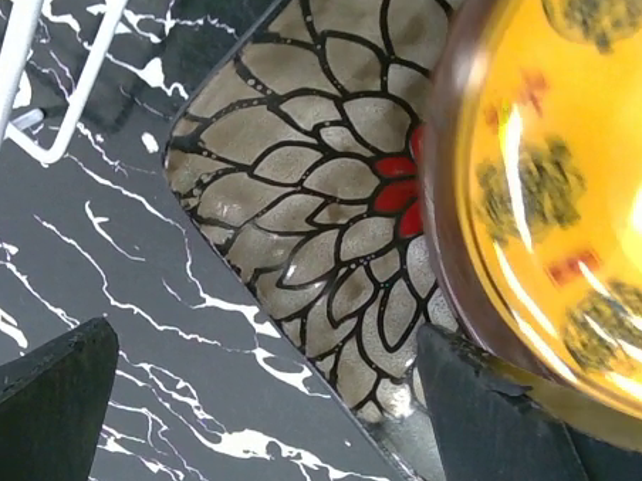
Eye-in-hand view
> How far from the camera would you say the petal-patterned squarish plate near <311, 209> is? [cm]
14.7 centimeters
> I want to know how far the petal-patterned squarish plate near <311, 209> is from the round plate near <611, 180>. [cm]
6.8 centimeters
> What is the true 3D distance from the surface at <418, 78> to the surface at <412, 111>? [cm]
0.7 centimeters
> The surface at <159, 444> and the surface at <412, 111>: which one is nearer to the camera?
The surface at <412, 111>
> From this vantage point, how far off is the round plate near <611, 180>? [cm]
12.1 centimeters
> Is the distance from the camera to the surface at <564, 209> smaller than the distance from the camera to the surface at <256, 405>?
Yes
